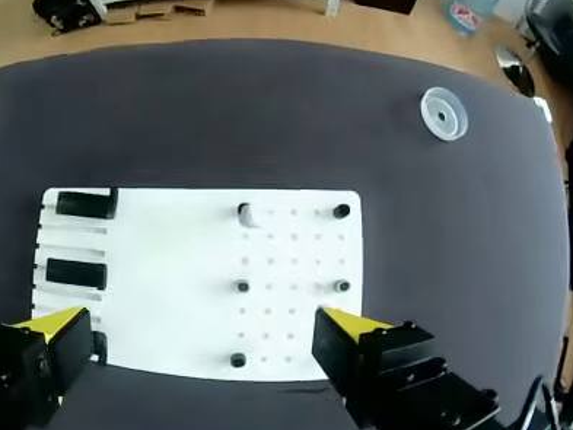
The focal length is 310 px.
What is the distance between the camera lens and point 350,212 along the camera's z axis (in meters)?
0.26

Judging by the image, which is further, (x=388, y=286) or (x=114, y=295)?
(x=388, y=286)

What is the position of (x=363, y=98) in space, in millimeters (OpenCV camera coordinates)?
(85, -117, 298)

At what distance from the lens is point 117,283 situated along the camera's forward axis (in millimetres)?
226

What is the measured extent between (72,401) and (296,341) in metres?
0.22

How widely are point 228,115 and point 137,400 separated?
10.84 inches

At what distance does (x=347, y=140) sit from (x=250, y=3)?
1.34 m

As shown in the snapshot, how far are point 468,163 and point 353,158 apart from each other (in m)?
0.15

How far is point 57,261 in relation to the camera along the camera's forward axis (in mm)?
200

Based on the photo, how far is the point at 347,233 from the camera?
0.26m

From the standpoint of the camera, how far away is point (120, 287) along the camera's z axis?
22.6 cm

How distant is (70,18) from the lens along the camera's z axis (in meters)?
1.03

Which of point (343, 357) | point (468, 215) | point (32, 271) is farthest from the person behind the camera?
point (468, 215)

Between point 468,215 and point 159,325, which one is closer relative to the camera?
point 159,325

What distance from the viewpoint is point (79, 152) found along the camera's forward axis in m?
0.25

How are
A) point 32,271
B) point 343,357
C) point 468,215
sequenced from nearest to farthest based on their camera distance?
1. point 343,357
2. point 32,271
3. point 468,215

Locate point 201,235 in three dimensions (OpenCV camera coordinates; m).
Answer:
(-0.068, 0.017, 0.244)

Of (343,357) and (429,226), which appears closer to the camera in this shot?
(343,357)

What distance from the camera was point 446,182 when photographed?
290 millimetres

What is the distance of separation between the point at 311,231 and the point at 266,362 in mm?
114

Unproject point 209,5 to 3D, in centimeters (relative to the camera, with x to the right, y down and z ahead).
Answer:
(-30.3, -97.8, 116.1)

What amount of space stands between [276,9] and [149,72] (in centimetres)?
125.7

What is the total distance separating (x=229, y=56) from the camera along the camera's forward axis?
29.1 centimetres
